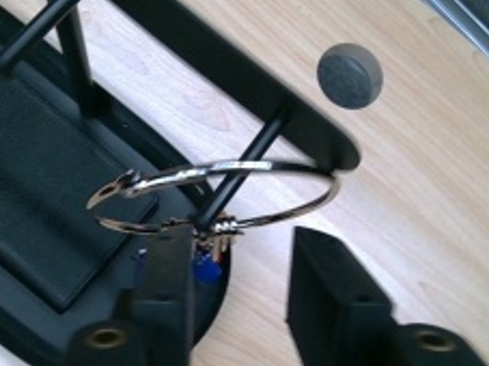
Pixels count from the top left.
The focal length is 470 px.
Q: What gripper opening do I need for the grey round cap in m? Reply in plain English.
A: My estimate is 0.048 metres.
